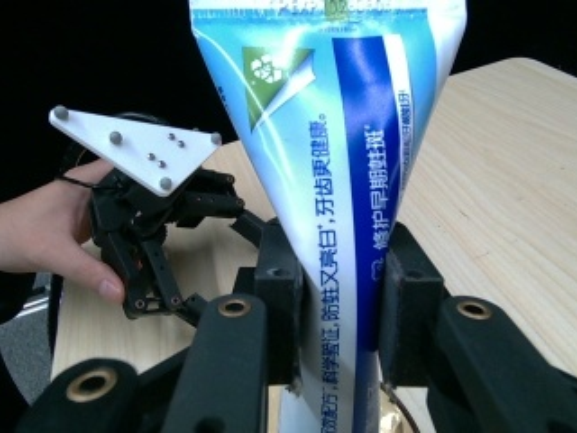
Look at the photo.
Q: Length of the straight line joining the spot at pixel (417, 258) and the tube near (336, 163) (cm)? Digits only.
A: 2.5
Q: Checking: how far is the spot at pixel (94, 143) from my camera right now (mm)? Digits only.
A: 205
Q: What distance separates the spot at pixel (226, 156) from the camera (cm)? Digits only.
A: 45.0
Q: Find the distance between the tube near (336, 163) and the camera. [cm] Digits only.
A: 7.6
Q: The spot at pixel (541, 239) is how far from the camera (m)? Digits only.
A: 0.300
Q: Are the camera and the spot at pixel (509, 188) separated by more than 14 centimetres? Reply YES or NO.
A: YES
